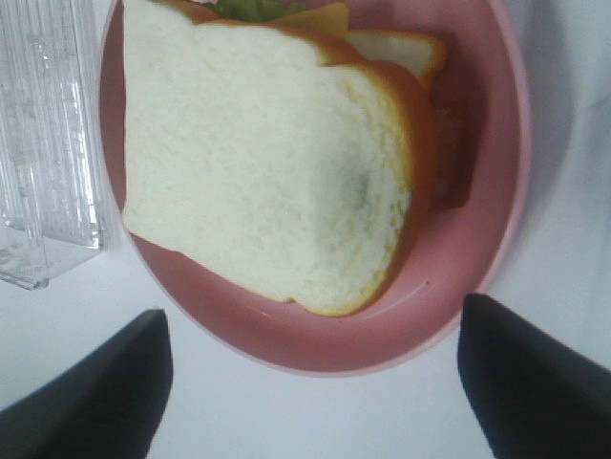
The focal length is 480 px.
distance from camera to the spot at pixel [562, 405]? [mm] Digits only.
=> 76
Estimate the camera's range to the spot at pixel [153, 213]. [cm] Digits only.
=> 21.1
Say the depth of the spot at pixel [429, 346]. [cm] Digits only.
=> 18.5
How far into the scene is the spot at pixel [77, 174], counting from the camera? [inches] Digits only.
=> 12.4
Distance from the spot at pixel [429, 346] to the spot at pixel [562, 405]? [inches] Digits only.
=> 4.4
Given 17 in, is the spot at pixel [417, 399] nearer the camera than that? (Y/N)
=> Y
